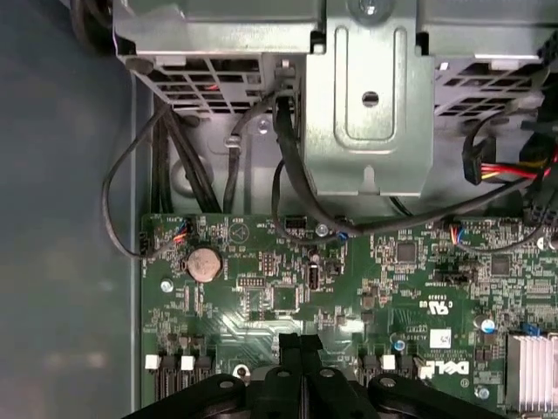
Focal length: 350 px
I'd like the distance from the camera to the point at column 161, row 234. 0.211 meters.
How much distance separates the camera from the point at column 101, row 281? 0.170 meters.
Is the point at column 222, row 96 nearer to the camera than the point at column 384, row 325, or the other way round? The point at column 222, row 96.
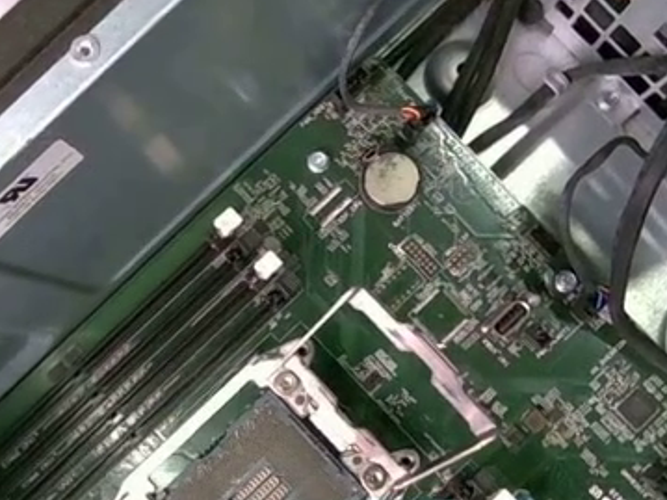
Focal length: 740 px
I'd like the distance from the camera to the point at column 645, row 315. 0.284 meters.
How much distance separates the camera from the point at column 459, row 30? 0.300 meters.
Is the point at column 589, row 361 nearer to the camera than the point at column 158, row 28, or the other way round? The point at column 158, row 28.
